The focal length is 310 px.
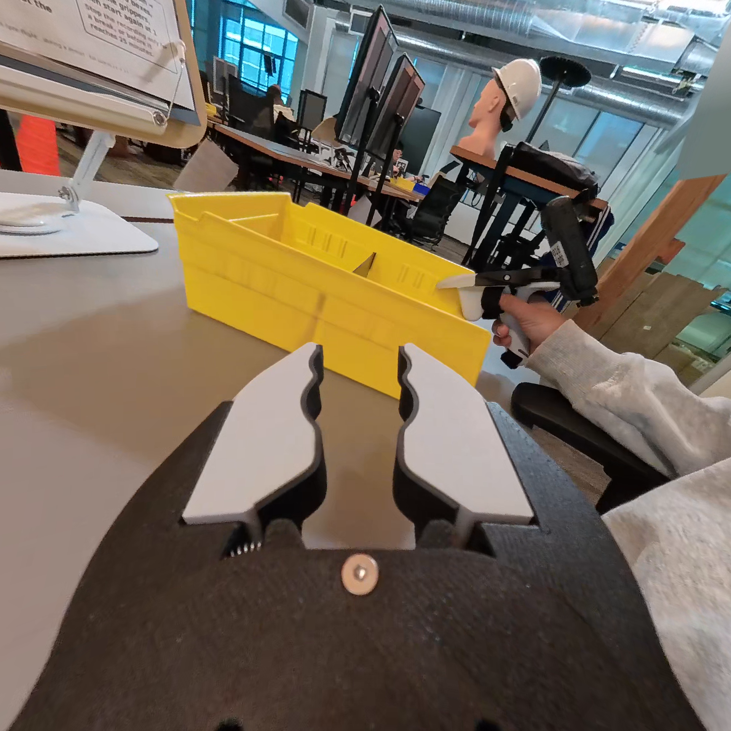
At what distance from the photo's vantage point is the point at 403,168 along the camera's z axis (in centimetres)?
428.8

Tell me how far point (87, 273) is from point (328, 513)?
32.8 cm

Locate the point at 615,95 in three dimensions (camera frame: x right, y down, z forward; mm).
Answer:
(3622, -3903, 4438)

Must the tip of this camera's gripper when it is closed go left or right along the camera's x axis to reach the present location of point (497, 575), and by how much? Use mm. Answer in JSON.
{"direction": "right", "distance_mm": 23}

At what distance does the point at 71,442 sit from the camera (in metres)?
0.171

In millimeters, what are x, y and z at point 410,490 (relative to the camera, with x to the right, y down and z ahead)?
(10, 29, 72)

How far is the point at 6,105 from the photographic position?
0.230 meters

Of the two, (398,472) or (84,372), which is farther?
(84,372)

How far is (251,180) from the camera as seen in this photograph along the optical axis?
94.93 inches

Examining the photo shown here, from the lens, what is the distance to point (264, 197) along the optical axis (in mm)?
364

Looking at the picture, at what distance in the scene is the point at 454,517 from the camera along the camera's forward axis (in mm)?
64

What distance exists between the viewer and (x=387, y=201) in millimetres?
4004

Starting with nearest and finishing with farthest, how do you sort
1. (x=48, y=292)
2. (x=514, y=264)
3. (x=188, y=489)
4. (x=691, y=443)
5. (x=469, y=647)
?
(x=469, y=647), (x=188, y=489), (x=48, y=292), (x=691, y=443), (x=514, y=264)

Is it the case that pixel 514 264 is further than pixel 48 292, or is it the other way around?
pixel 514 264

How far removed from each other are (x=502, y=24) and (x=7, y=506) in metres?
6.094

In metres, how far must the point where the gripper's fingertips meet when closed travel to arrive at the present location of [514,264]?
2.066

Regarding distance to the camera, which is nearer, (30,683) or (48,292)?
(30,683)

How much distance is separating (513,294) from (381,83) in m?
1.110

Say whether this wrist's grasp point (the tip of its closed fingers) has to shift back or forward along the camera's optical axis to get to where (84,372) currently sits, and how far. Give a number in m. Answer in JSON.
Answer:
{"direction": "forward", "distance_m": 0.065}

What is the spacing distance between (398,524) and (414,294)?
0.316 meters

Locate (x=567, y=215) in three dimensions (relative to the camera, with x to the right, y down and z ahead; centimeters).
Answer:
(23.3, -17.3, 35.4)

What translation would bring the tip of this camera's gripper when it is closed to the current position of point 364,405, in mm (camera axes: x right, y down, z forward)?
(1, 45, 136)

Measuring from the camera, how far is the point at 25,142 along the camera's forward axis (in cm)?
197.5

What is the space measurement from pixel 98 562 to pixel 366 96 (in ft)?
4.290

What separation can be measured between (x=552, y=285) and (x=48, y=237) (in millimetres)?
552

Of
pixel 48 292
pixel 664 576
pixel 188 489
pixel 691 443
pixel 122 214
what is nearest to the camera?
pixel 188 489

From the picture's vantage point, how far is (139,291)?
11.99 inches
